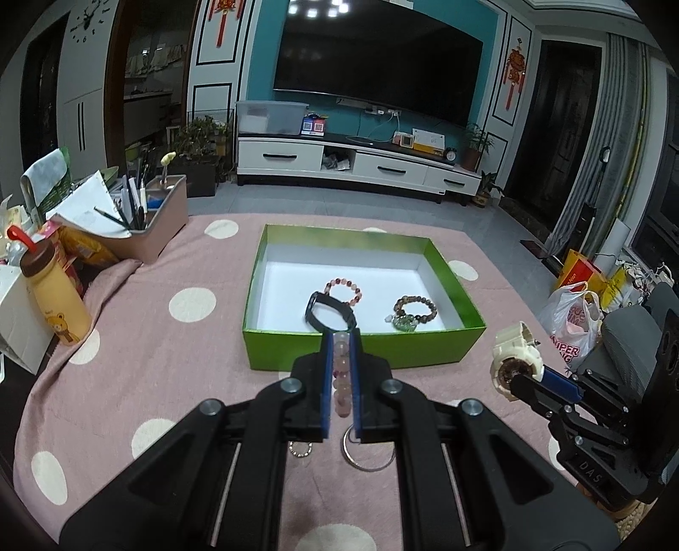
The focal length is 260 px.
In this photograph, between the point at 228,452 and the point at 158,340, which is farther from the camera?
the point at 158,340

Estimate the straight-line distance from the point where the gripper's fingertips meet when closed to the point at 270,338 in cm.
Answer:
12.5

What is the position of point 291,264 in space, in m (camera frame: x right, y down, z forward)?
(-0.079, -0.007, 0.427)

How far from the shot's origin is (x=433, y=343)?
0.27m

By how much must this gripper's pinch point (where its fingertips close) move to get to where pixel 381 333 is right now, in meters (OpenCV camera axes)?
(0.041, 0.029, 0.118)

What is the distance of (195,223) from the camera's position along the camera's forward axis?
19.12 inches

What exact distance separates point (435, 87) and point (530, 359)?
2.31 m

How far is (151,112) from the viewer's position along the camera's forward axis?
2203 mm

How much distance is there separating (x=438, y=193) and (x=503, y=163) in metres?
1.08

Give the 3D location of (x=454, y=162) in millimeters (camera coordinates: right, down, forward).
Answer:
(1091, -1002, 2153)

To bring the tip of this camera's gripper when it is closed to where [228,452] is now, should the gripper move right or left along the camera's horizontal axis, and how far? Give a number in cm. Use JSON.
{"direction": "left", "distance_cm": 3.5}

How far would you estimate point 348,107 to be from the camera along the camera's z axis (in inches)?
70.87

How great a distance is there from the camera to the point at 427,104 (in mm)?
1778

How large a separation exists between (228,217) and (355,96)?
1.73m

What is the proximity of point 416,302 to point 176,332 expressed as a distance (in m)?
0.36

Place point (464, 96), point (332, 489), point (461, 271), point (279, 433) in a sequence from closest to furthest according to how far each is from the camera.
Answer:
point (279, 433) < point (332, 489) < point (461, 271) < point (464, 96)

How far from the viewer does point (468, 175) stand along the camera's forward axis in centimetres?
200.2

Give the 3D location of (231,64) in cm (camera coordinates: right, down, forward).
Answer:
(-81.3, -153.8, 137.9)

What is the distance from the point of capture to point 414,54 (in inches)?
59.03

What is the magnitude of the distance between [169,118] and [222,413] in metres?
4.11

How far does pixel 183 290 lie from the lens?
1.117 ft

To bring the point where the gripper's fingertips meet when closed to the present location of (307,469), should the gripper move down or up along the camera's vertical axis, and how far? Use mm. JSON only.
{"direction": "down", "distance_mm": 155}

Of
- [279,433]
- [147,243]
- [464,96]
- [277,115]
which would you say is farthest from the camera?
[464,96]

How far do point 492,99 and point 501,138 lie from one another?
43.8 centimetres

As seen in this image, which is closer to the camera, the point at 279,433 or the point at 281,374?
the point at 279,433

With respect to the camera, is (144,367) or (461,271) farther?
(461,271)

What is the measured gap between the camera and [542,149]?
6.911ft
